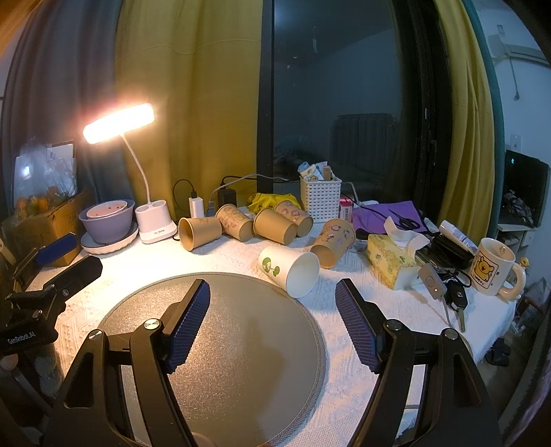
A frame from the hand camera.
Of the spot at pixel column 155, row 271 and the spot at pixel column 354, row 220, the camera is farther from the spot at pixel column 354, row 220.
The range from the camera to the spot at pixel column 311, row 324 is 25.5 centimeters.
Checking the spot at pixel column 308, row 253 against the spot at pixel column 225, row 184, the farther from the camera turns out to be the spot at pixel column 225, row 184.
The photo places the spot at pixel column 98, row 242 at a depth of 39.9 centimeters.
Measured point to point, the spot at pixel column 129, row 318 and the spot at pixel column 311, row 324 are 26.3 centimeters apart.
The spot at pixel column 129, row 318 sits 23.7 centimeters from the camera.
